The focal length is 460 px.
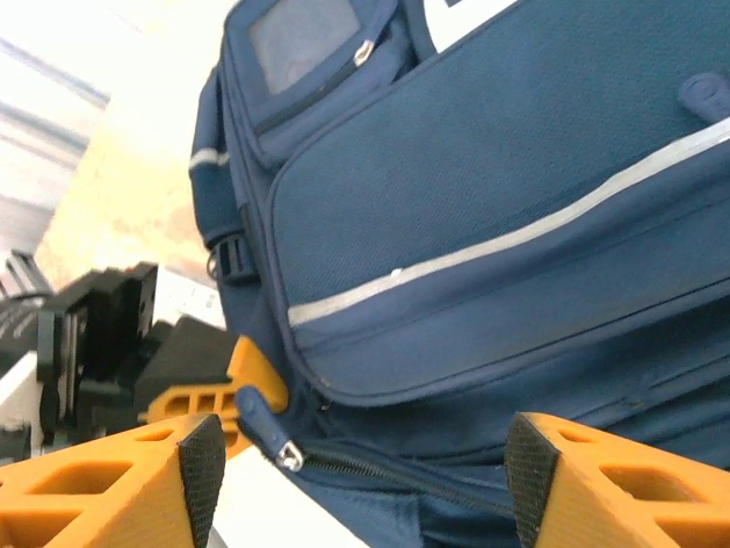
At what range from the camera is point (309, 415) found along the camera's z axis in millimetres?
223

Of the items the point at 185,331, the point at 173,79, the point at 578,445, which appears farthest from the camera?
the point at 173,79

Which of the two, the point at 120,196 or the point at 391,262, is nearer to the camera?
the point at 391,262

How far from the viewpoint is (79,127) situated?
631 millimetres

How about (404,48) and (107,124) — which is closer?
(404,48)

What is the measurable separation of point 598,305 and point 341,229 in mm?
117

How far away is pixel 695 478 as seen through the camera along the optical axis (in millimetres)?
65

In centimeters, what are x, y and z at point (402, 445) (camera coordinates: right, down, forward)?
(1.6, 7.6, 20.1)

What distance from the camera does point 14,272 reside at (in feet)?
2.040

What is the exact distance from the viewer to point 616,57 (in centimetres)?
17.8

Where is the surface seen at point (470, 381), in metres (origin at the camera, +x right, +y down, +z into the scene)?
(0.041, 0.042, 0.177)

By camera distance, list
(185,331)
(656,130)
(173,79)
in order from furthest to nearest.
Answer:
(173,79) → (185,331) → (656,130)

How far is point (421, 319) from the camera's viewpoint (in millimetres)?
193

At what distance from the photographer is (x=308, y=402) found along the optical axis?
224 mm

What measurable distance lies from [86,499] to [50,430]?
137 mm

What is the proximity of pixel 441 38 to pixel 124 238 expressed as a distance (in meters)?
0.403

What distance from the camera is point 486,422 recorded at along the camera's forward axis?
0.184 m

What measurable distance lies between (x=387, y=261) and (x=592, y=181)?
88 millimetres

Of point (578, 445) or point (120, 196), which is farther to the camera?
point (120, 196)

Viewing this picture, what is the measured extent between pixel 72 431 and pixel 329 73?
0.228m

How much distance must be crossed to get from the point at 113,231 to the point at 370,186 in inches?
15.91

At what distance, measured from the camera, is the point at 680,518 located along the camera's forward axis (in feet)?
0.192

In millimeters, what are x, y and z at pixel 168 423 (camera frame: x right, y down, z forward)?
(-37, 28, 86)
